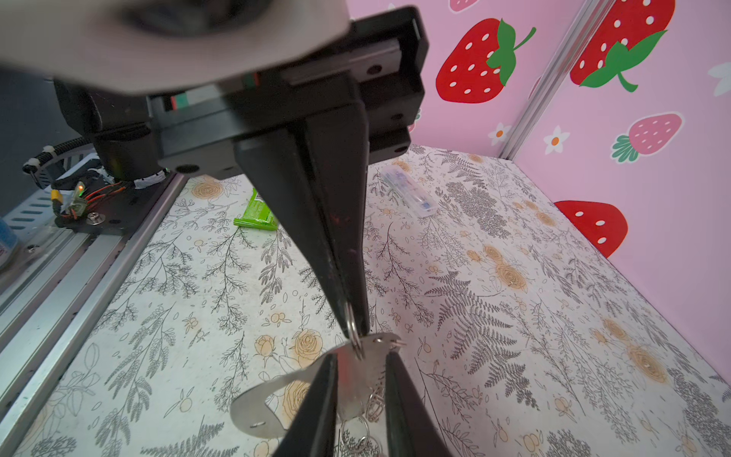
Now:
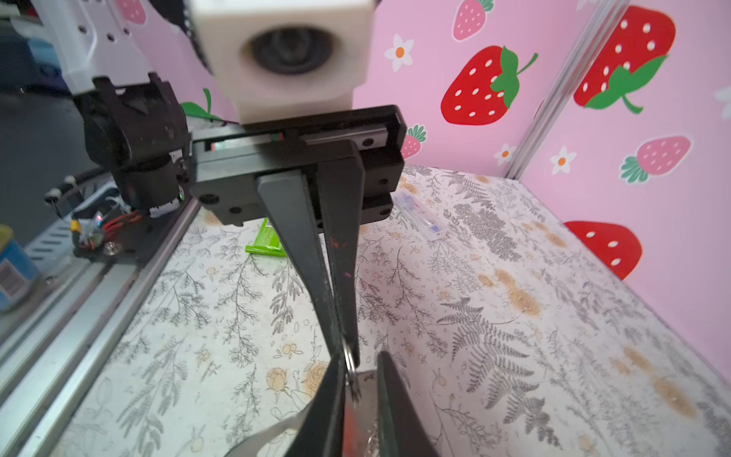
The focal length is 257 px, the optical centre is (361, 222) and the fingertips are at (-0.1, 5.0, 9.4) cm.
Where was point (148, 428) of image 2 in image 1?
[136, 390]
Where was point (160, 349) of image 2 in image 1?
[147, 317]
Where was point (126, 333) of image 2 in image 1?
[113, 302]
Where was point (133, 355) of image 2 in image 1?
[120, 322]
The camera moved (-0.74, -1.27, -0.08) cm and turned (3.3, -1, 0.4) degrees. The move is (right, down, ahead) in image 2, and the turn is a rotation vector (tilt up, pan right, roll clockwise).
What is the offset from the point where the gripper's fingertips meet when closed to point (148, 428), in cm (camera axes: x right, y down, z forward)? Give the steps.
In image 1: (136, 390)
Lens distortion: small
With the camera's turn undone = (136, 390) rotated by (-3.3, 1, -0.4) degrees = (136, 411)
Disparity in y = 411 - 428 = -17 px
Pixels from centre = 411 - 222 = 189 px
Depth = (focal length * move down - pixels from centre * move ahead) / disparity = (257 * (-1.27) - 189 * (-0.08)) / (-17) = (-326.39 - (-15.12)) / (-17) = -311.27 / (-17) = 18.3 cm
Right of the camera ≈ -15.3 cm
Down from the camera ≈ 13.9 cm
From the fingertips = (right, down, depth) - fingertips = (-15.3, 13.9, 18.3) - (-0.1, 5.0, 9.4) = (-15.2, 8.9, 8.9) cm
Would the fingertips close on that exact spot? no
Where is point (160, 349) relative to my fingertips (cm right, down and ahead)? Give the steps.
In image 1: (147, 317)
Lens distortion: small, but non-square pixels can throw off triangulation
Depth ≈ 23.3 cm
Right of the camera ≈ -18.3 cm
Down from the camera ≈ 10.9 cm
From the fingertips = (right, down, depth) - fingertips = (-18.3, 10.9, 23.3) - (-0.1, 5.0, 9.4) = (-18.2, 5.9, 13.9) cm
Would the fingertips close on that exact spot? no
